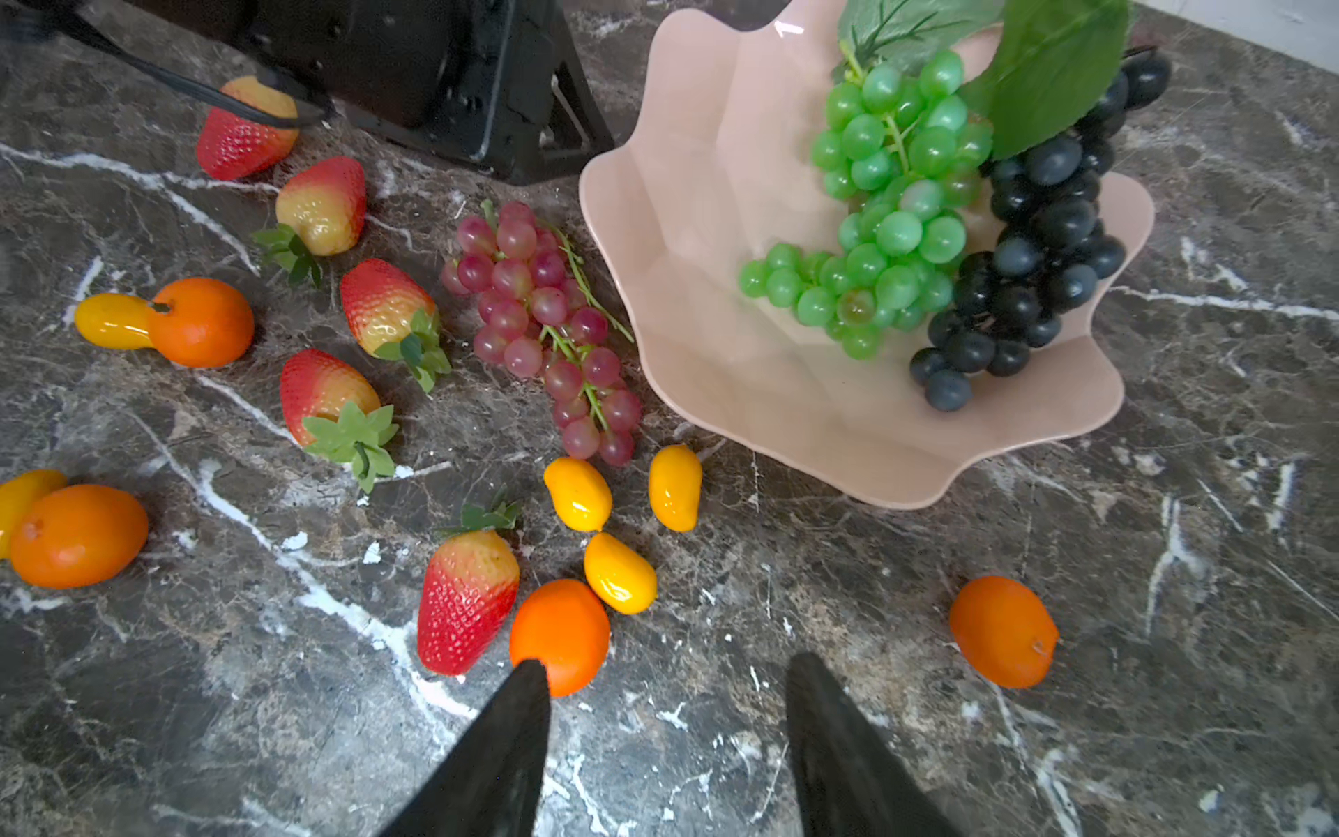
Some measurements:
[request] I need the image direction: is the strawberry @ column 337, row 420 up or down from the fruit bowl @ column 708, row 190 in this shot?
[A] up [B] down
[reply] [B] down
[request] Which is it in the photo: is the leaf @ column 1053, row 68 to the left or to the right of the fruit bowl @ column 708, row 190?
[A] right [B] left
[reply] [A] right
[request] If the robot picked up the fruit bowl @ column 708, row 190, which way would it have to carry it in the image to reach the tangerine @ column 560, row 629, down or up?
[A] down [B] up
[reply] [A] down
[request] The tangerine is the destination. Which way should the leaf be pushed: left or right?
[A] left [B] right
[reply] [A] left
[request] I'm trying to figure out the layout here. Is the strawberry @ column 337, row 420 on the left or the right of the leaf in the photo?
[A] right [B] left
[reply] [B] left
[request] Relative to the photo, should the leaf be pushed down or up so it arrives at the strawberry @ column 337, row 420?
[A] down [B] up
[reply] [A] down
